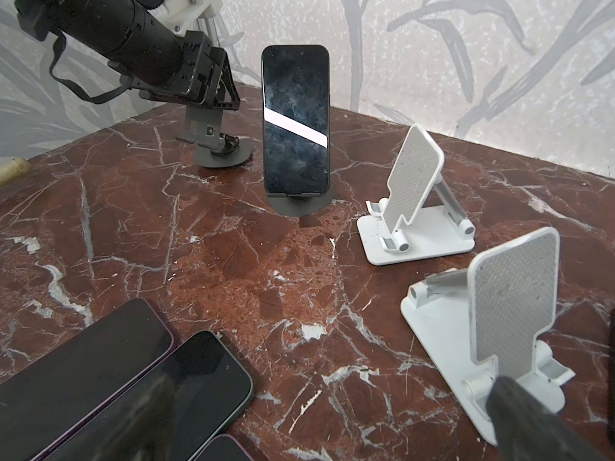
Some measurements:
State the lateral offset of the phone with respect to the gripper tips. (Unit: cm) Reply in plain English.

3.8cm to the left, roughly.

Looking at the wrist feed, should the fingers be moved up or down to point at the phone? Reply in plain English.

Camera frame says up.

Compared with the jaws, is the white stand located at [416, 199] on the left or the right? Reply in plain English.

Hmm, right.

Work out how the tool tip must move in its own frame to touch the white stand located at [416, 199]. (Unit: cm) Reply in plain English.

It's 7.2cm to the right, 2.6cm down and 18.4cm forward.

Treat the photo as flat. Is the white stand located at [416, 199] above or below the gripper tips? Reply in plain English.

In the photo, the white stand located at [416, 199] is above the gripper tips.

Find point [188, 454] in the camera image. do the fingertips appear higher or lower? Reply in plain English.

The fingertips are higher in the camera image.

